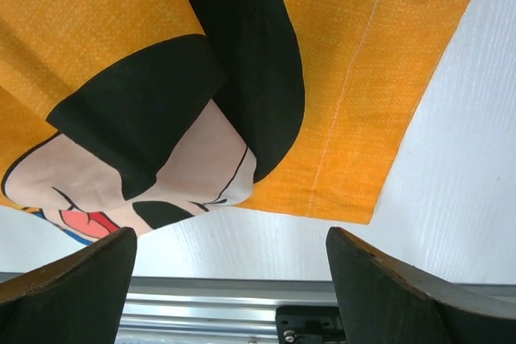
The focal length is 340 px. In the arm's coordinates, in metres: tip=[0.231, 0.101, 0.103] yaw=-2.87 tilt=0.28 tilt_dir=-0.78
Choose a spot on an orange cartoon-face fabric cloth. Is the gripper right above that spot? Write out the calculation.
Orange cartoon-face fabric cloth: at (93, 35)
Going straight down, the gripper lands at: (249, 146)
Offset right in the image ≈ -0.060 m
Offset up in the image ≈ 0.073 m
Image right, in the arm's axes = (cos(yaw), sin(yaw)) = (cos(-2.87), sin(-2.87)) = (-0.963, -0.268)
Image up, in the arm's axes = (-sin(yaw), cos(yaw)) = (0.268, -0.963)
Move = offset right × image right + offset up × image up = -0.060 × (-0.963, -0.268) + 0.073 × (0.268, -0.963) = (0.077, -0.054) m
Goal = tip + move = (0.231, 0.101) + (0.077, -0.054) = (0.308, 0.047) m
Distance to move = √(0.077² + (-0.054)²) = 0.094 m
Lined up (within 0.02 m)? 0.094 ≥ 0.02, so no
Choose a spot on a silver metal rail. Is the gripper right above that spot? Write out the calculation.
Silver metal rail: at (214, 308)
Going straight down, the gripper lands at: (249, 146)
Offset right in the image ≈ -0.032 m
Offset up in the image ≈ -0.212 m
Image right, in the arm's axes = (cos(yaw), sin(yaw)) = (cos(-2.87), sin(-2.87)) = (-0.963, -0.268)
Image up, in the arm's axes = (-sin(yaw), cos(yaw)) = (0.268, -0.963)
Move = offset right × image right + offset up × image up = -0.032 × (-0.963, -0.268) + (-0.212) × (0.268, -0.963) = (-0.026, 0.213) m
Goal = tip + move = (0.231, 0.101) + (-0.026, 0.213) = (0.205, 0.314) m
Distance to move = √((-0.026)² + 0.213²) = 0.215 m
Lined up (within 0.02 m)? 0.215 ≥ 0.02, so no
